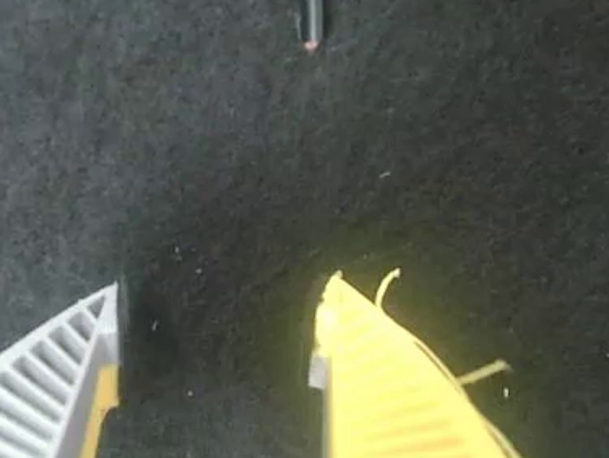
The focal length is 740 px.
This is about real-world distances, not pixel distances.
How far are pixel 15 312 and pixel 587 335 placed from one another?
101mm

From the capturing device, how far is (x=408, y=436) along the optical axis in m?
0.093

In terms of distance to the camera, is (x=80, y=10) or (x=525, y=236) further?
(x=525, y=236)

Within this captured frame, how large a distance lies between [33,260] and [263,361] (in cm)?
4.4

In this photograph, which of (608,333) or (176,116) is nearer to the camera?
(176,116)

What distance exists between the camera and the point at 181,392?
130 millimetres

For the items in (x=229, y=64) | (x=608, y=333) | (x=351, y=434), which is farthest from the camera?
(x=608, y=333)

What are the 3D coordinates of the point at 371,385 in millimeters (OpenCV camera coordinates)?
(9, 21, 102)

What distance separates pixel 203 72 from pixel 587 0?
0.064 meters

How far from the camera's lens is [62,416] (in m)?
0.091

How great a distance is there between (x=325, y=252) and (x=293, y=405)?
0.028 meters

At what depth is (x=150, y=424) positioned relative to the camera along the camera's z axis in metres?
0.130

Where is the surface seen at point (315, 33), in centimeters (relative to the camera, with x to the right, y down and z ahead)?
(0.2, -3.2, 12.0)

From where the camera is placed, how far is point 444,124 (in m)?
0.128

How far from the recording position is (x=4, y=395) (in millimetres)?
92

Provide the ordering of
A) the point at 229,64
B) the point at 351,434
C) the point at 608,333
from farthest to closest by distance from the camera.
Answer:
the point at 608,333
the point at 229,64
the point at 351,434

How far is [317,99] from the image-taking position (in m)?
0.123

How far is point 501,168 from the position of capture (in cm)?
13.2

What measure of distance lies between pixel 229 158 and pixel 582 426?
0.269 feet

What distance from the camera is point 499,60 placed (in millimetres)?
128

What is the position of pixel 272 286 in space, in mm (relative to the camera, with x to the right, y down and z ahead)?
(-6, 10, 129)
